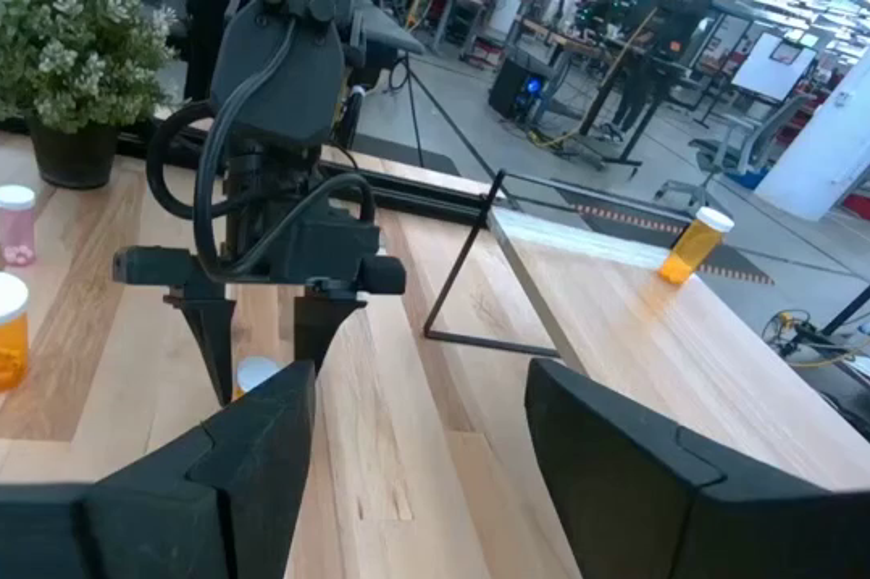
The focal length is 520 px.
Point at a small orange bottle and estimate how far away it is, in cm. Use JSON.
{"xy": [712, 224], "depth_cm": 39.6}
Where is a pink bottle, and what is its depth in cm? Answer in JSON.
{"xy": [13, 195], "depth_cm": 39.1}
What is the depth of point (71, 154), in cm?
49.9
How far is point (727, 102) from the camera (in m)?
4.81
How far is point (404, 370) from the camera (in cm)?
46.7
